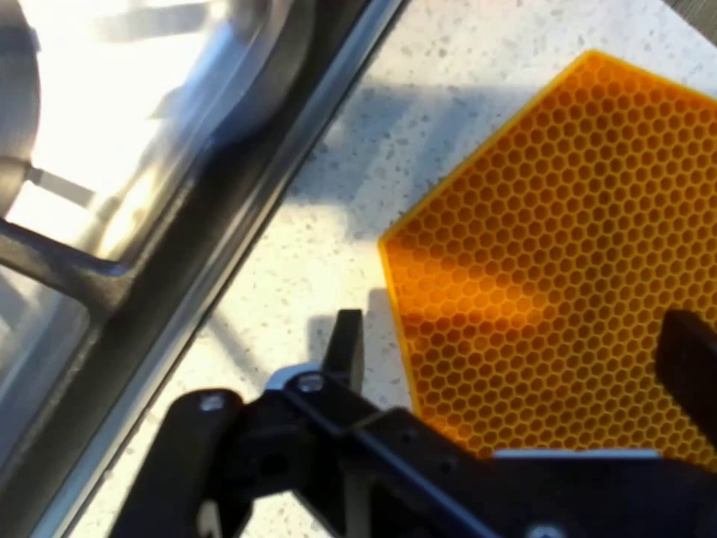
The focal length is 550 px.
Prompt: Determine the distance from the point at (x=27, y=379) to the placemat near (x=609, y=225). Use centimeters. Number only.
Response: 21.4

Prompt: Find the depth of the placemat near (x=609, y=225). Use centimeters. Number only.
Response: 18.7

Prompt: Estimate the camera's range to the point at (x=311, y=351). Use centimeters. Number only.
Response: 19.3

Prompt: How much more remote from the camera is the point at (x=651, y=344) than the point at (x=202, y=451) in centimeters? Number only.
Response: 9.9

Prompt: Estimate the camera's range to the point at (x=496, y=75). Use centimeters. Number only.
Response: 18.3

